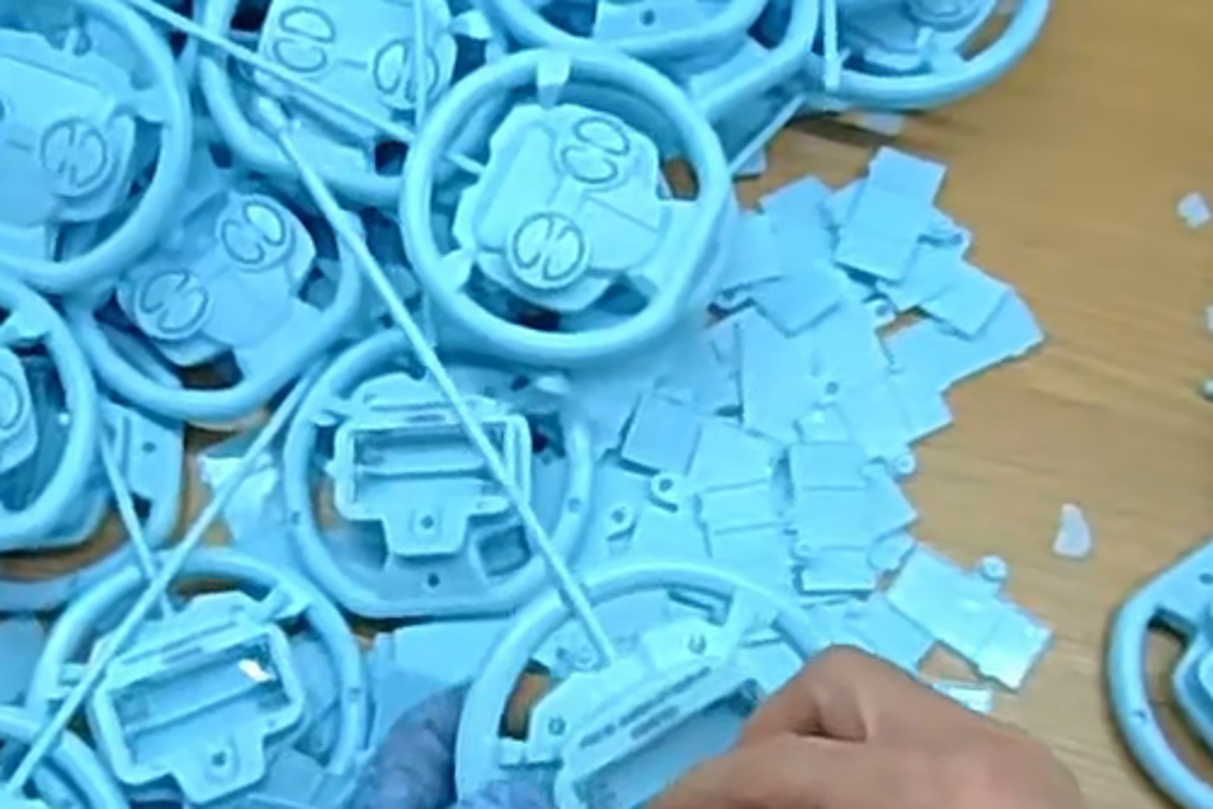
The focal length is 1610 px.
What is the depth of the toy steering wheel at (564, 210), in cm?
51.7
